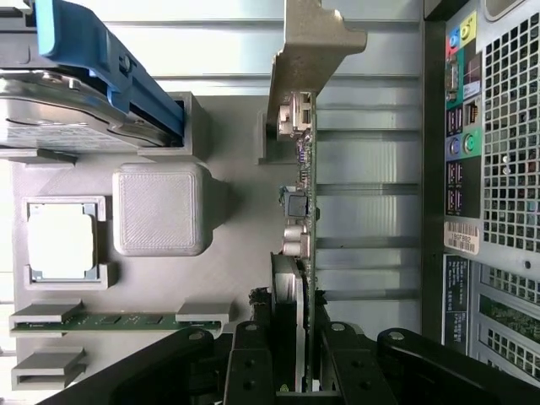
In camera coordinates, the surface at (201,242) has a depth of 102 mm.
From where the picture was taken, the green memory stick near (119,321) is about 227 mm away.
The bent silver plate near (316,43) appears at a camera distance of 97 mm.
